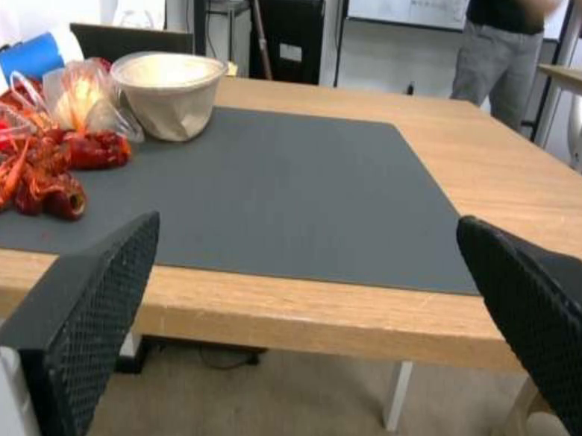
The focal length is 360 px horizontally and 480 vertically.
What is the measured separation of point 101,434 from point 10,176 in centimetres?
86.2

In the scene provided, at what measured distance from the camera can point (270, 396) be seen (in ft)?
3.656

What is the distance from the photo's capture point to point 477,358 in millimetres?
236

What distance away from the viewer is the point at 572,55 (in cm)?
254.7

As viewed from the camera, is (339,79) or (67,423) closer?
(67,423)

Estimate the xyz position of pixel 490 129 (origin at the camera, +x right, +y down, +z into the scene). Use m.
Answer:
(0.358, -0.120, 0.656)

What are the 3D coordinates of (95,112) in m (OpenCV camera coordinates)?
(-0.225, -0.090, 0.401)

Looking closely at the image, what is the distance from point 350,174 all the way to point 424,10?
2.399m

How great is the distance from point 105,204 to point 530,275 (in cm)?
32.4

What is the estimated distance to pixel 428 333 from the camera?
0.229 m

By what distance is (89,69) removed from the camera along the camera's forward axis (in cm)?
42.5

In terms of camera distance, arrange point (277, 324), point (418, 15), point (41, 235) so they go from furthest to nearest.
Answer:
point (418, 15), point (41, 235), point (277, 324)

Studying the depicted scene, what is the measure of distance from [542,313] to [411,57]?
2.973 metres

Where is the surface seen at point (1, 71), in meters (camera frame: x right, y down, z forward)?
(-0.409, -0.156, 0.485)

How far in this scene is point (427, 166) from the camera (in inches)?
18.37

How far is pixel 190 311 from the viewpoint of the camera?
0.227 metres

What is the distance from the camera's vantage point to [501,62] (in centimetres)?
176.2

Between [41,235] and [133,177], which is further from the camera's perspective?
[133,177]

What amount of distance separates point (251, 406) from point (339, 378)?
0.987ft

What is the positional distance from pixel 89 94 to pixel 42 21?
0.484 metres

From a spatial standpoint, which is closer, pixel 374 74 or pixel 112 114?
pixel 112 114

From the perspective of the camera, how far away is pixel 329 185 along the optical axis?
0.383m

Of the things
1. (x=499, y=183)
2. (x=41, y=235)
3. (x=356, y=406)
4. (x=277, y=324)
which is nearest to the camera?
(x=277, y=324)
